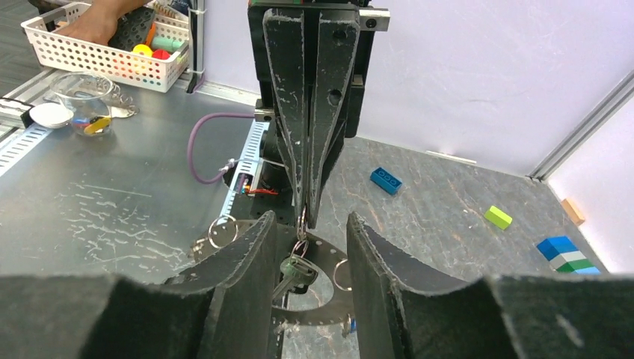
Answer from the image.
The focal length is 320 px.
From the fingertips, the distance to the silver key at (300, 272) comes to 6.8 cm.
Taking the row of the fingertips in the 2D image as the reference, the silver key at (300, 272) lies below it.
